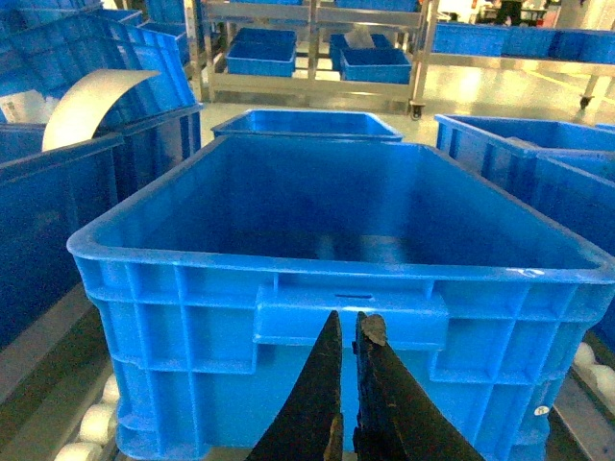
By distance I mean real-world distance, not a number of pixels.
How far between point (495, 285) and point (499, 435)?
124 millimetres

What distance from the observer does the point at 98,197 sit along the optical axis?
0.521 meters

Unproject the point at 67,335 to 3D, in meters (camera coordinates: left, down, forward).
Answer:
(0.234, 0.090, 0.365)

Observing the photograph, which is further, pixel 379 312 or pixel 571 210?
pixel 571 210

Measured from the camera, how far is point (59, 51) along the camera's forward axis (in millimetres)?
565

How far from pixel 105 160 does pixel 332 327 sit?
0.539m

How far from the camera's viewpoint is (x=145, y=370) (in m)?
0.232

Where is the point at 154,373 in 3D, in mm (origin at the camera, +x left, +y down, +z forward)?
(100, 82, 239)

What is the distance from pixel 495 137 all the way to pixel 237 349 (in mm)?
628

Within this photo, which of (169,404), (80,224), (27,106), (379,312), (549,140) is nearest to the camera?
(379,312)

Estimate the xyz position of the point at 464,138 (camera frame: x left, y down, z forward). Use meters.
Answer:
(-0.318, -0.219, 0.833)

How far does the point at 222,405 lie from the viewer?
254 mm

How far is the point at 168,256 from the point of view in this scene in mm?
202

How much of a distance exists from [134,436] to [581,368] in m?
0.427

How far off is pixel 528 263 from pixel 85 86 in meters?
0.587

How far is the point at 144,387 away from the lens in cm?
24.7

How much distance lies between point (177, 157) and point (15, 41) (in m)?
0.339

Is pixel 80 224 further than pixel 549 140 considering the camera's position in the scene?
No

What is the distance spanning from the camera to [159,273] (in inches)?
8.18

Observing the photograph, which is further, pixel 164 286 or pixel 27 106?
pixel 27 106

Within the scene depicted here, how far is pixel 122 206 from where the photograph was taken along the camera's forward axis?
271mm

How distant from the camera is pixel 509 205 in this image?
0.334m

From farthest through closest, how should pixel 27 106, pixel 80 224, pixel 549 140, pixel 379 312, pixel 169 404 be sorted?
pixel 549 140
pixel 27 106
pixel 80 224
pixel 169 404
pixel 379 312
